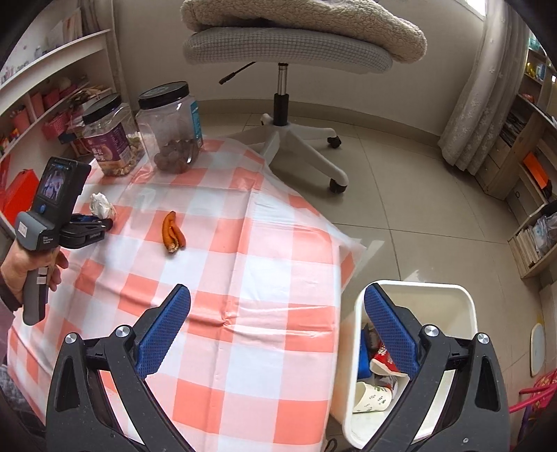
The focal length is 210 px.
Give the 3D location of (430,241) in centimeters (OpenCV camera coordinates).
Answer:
(54.7, 5.1, 63.2)

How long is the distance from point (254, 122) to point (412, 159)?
2.862 ft

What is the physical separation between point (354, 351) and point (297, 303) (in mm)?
89

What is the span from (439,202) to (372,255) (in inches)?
19.89

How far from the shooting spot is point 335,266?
0.274m

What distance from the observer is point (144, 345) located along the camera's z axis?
6.1cm

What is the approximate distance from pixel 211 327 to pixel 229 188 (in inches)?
8.54

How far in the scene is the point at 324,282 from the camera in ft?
0.844

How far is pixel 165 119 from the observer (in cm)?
28.6

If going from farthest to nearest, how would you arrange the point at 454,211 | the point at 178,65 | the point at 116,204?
the point at 178,65 > the point at 454,211 > the point at 116,204

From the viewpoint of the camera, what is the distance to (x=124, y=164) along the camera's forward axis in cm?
35.4

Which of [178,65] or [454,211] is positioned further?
[178,65]

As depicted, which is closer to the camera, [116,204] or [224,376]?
[224,376]

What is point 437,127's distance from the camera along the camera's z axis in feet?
3.214

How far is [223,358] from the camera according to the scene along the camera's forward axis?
195 millimetres

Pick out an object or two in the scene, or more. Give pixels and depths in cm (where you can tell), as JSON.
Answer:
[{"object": "white trash bin", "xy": [466, 303]}, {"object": "office chair", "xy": [285, 69], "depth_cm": 53.5}, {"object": "tissue", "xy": [101, 204], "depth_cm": 26.1}]

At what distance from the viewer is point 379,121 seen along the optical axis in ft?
3.472

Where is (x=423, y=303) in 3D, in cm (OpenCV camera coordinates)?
(22.8, 11.9, 26.6)
